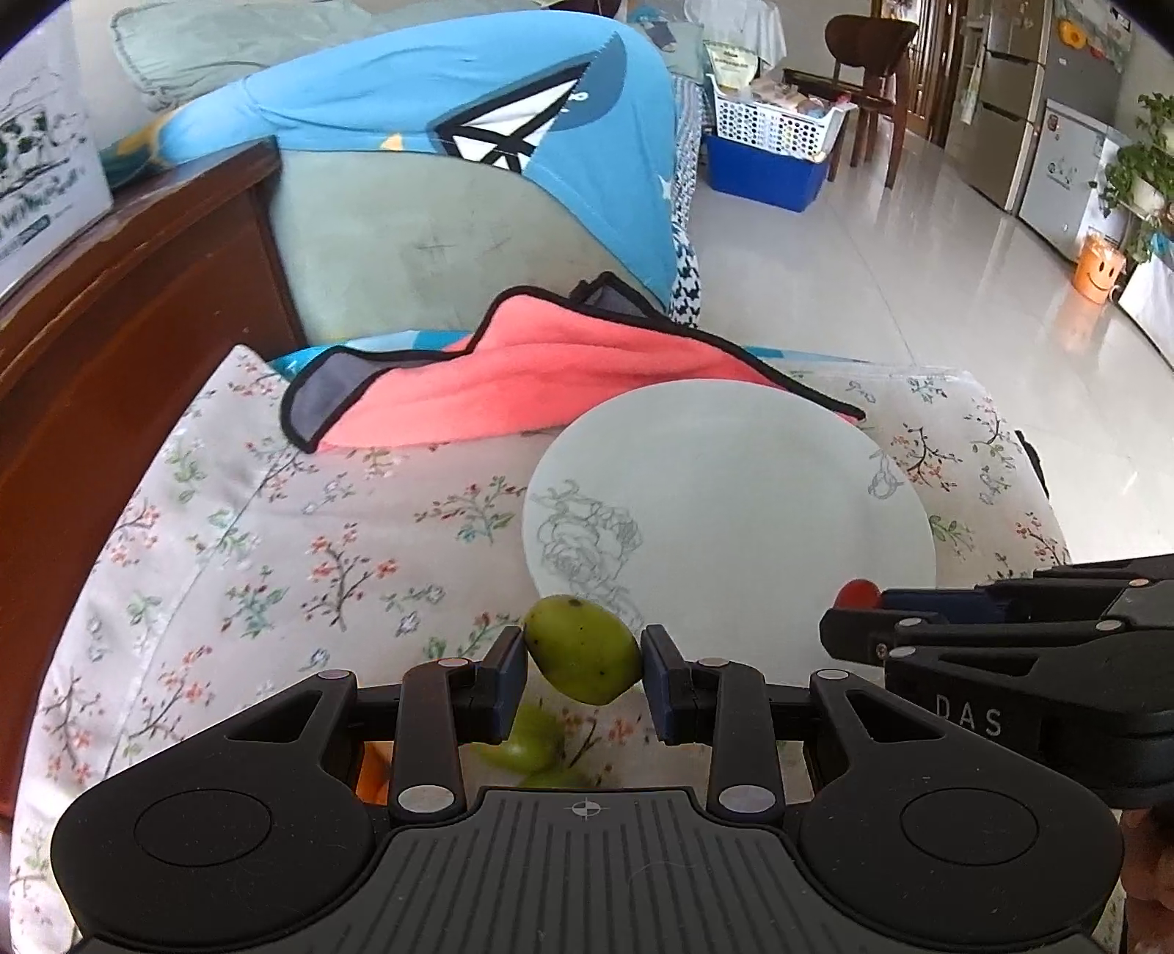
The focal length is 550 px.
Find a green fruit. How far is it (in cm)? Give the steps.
Position in the image: (585, 650)
Edge pixels: (542, 598), (620, 694)
Size in the image = √((620 - 542)² + (694 - 598)²) = 124 px
Actual size ≈ 3.3 cm
Depth = focal length · actual size / size in the image = 550 · 3.3 / 124 = 14.6 cm
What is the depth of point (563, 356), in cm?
31.5
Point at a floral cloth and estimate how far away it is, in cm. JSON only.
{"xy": [254, 564], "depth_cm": 25.7}
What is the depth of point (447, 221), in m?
0.344
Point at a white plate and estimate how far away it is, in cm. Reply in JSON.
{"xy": [715, 511], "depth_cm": 27.1}
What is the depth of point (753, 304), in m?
1.052
